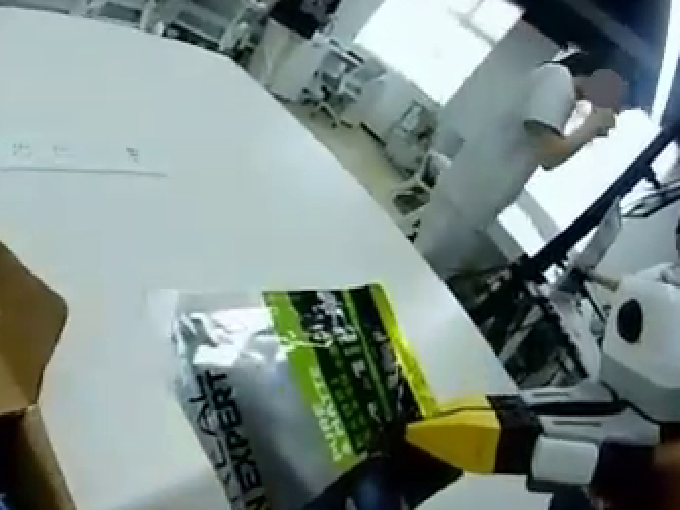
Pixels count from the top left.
From the camera's viewpoint, is the point at x=250, y=177 closer in than the point at x=124, y=441? Answer in JSON.
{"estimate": false}
How far from the camera would you say the point at x=331, y=177 is, in meters? Answer in JSON.
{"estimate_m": 0.738}
Which of the point at x=260, y=108 and the point at x=183, y=470 is the camera farther from? Answer in JSON.
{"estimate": "point at x=260, y=108"}
Check if the point at x=266, y=61 is closer to camera than the point at x=587, y=336. Answer in JSON.
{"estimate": false}
dist the point at x=260, y=108 to the point at x=183, y=470, in meters? Answer in JSON.
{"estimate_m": 0.726}
